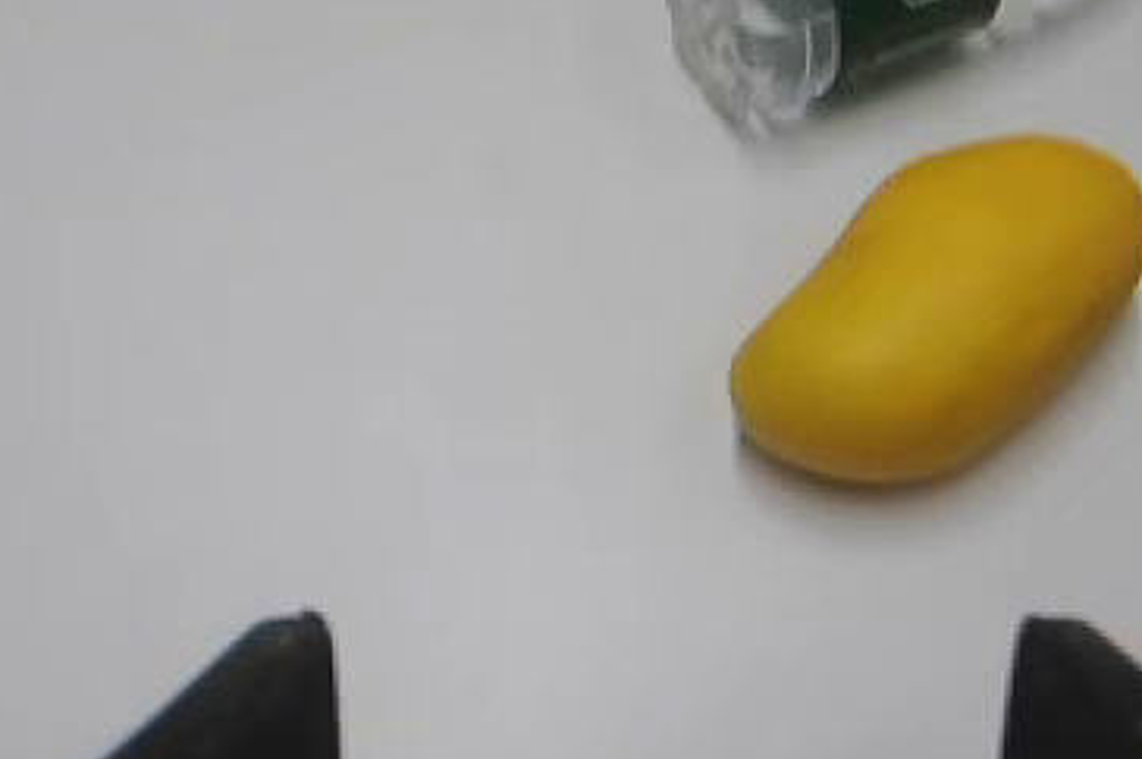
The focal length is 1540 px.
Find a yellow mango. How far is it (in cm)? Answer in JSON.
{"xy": [989, 261], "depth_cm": 35.9}
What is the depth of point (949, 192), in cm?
37.2
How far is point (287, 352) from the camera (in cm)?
40.4
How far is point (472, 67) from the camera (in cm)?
45.9
